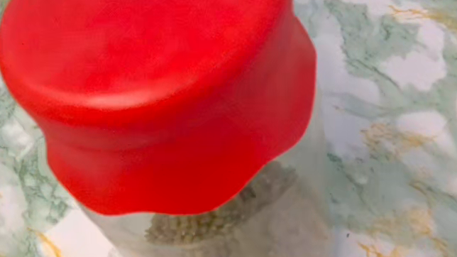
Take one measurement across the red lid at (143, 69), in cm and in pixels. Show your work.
Real size ≈ 5.6 cm
Edge pixels: (25, 109), (295, 18)
Size in pixels = sqrt((295 - 25)^2 + (109 - 18)^2) = 285 px
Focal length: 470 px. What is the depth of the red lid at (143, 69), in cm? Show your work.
Depth = focal length * real size / size in pixels = 470 * 5.6 / 285 = 9.2 cm
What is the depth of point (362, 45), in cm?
26.4
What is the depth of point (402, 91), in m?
0.243
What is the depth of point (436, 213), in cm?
20.7
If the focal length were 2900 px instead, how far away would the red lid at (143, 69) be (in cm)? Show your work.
Depth = focal length * real size / size in pixels = 2900 * 5.6 / 285 = 57.0 cm
